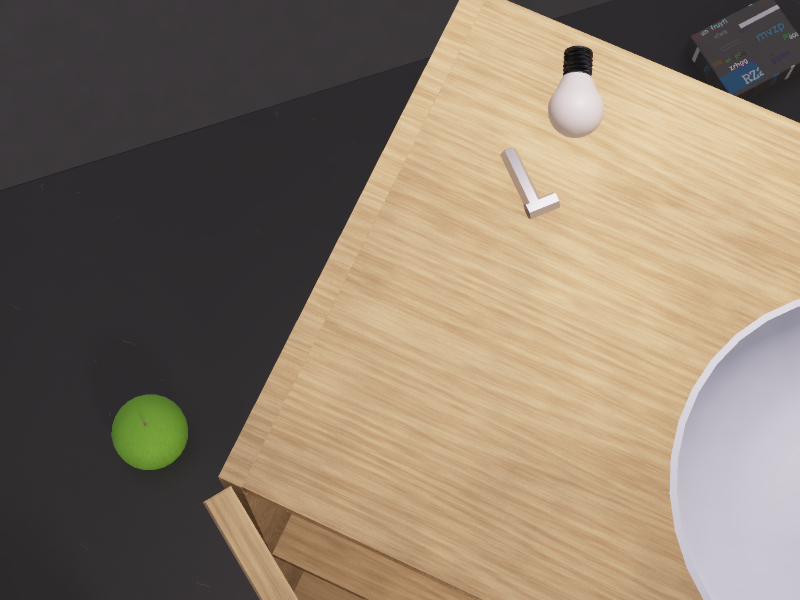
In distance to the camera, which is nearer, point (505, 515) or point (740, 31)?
point (505, 515)

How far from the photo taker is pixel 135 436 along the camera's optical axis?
1276 mm

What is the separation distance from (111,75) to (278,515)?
1.738 m

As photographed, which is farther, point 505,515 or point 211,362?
point 211,362

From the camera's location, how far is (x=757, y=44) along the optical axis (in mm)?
1421

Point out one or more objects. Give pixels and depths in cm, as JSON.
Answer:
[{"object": "bulb", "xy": [576, 96], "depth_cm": 71.7}]

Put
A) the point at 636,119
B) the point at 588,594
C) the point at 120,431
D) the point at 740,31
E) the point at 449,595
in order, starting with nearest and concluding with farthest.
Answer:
the point at 588,594 → the point at 636,119 → the point at 449,595 → the point at 120,431 → the point at 740,31

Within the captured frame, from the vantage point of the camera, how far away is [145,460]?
128.3 cm

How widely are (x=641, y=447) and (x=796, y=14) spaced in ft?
2.870

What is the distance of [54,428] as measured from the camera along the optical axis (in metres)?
1.335

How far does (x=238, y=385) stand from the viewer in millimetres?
1348

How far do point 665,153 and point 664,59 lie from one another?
73.4 centimetres

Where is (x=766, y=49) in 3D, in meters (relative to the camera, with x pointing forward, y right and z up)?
(1.420, 0.332, 0.227)

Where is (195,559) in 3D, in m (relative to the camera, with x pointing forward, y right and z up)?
(1.303, -0.170, -0.216)

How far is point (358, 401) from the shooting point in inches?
27.54

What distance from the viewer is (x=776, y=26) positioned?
142.7 cm

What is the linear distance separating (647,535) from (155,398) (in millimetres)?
686

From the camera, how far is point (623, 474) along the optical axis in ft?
2.268
